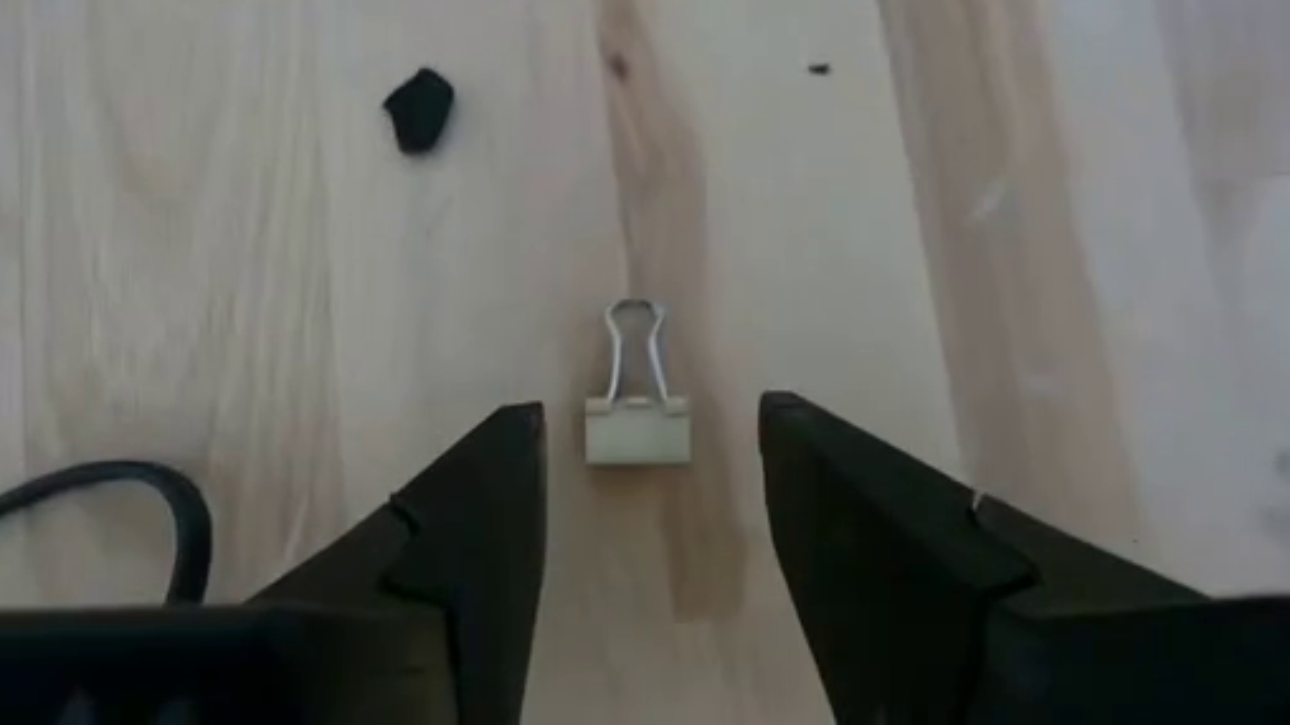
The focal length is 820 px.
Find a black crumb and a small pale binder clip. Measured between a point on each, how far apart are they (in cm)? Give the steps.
Black crumb: at (419, 107), depth ≈ 13.6 cm
Small pale binder clip: at (639, 422), depth ≈ 13.2 cm
Gap in the image plane ≈ 6.3 cm
Depth gap = 13.6 - 13.2 = 0.4 cm
Total distance = √(gap in the image plane² + depth gap²) = √(6.3² + 0.4²) = 6.3 cm
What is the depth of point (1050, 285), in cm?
13.7
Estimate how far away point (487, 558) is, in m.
0.070
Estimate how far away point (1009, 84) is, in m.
0.141
